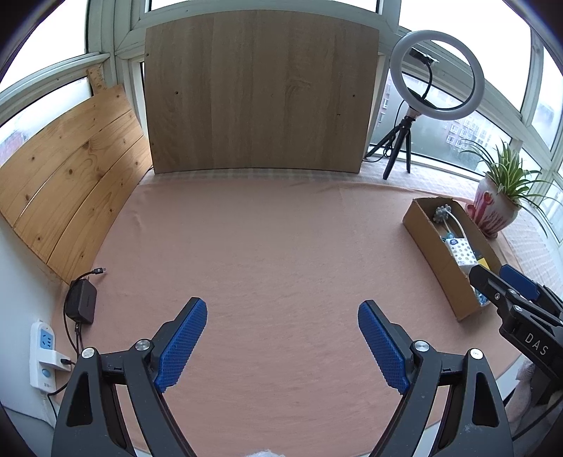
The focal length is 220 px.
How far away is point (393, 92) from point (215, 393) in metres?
0.79

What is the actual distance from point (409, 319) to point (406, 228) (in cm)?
20.8

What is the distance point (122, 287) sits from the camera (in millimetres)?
274

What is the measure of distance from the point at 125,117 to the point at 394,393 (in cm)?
77.8

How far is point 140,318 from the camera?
248 millimetres

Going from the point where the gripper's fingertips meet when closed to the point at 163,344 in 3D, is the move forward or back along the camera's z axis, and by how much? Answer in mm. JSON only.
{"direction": "back", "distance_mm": 63}

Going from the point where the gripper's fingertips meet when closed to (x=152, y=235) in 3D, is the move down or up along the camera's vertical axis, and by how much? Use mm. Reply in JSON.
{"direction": "up", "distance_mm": 42}

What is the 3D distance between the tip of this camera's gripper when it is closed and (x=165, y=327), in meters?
0.07

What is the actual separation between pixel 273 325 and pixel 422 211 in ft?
1.10

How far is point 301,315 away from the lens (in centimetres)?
27.9

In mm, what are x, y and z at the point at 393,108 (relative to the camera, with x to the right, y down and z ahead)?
(343, -404, 514)

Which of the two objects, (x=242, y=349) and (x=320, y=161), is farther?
(x=320, y=161)

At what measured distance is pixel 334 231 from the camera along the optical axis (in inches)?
15.23

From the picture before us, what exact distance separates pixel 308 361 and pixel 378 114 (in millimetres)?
661

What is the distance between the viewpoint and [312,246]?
360 mm

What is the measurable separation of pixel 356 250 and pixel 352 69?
410 millimetres

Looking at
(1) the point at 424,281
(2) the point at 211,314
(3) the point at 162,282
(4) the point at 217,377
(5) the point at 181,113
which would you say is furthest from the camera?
(5) the point at 181,113

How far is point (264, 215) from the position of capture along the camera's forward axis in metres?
0.40

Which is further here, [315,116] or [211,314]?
[315,116]

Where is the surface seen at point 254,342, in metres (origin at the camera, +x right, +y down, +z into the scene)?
(-0.035, 0.130, 0.250)

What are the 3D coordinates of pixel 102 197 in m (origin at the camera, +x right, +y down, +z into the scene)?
(-0.377, -0.089, 0.331)

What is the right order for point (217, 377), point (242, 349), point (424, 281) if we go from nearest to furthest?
point (217, 377) → point (242, 349) → point (424, 281)

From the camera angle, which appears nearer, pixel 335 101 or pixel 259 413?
pixel 259 413

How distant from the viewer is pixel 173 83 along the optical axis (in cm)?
34.9

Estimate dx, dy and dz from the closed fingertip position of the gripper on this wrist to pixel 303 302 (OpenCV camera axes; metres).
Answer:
(0.029, 0.054, 0.161)

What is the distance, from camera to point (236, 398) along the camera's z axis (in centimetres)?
20.0

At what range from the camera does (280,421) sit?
0.18 metres
